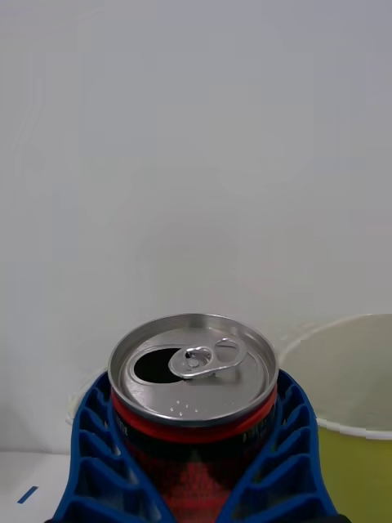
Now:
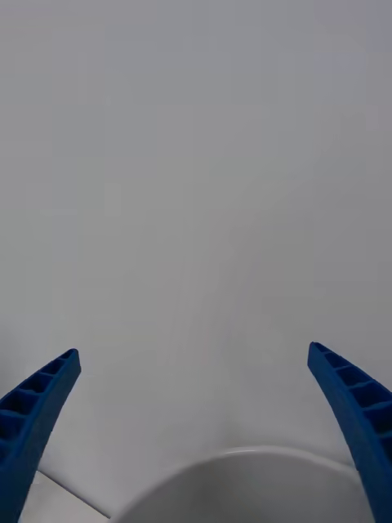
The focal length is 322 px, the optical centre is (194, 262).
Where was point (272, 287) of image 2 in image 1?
[158, 265]
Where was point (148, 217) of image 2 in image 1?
[104, 243]
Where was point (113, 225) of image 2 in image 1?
[87, 249]
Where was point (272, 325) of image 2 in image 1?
[160, 281]
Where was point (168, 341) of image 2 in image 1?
[118, 302]
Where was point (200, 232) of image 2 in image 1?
[128, 247]
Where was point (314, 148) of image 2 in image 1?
[164, 211]
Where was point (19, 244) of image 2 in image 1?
[26, 268]
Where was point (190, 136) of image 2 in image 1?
[120, 208]
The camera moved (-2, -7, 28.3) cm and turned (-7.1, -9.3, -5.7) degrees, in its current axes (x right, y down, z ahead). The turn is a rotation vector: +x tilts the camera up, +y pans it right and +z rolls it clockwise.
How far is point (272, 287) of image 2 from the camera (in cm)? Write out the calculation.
In image 1: (158, 265)
Lens distortion: small
With the camera's turn undone = (158, 265) rotated by (7.1, 9.3, 5.7) degrees = (212, 224)
Shift in y = 224 - 287 = -63 px
Pixels from centre = 224 - 262 = -38 px
Depth = (focal length * move down - pixels from centre * move ahead) / shift = (322 * (-7) - (-38) * 28.3) / (-63) = (-2254 - (-1075.4)) / (-63) = -1178.6 / (-63) = 18.7 cm
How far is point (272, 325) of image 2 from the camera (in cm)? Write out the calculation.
In image 1: (160, 281)
Lens distortion: small
With the camera's turn undone = (160, 281) rotated by (7.1, 9.3, 5.7) degrees = (213, 240)
Shift in y = 240 - 325 = -85 px
Pixels from centre = 240 - 262 = -22 px
Depth = (focal length * move down - pixels from centre * move ahead) / shift = (322 * (-7) - (-22) * 28.3) / (-85) = (-2254 - (-622.6)) / (-85) = -1631.4 / (-85) = 19.2 cm
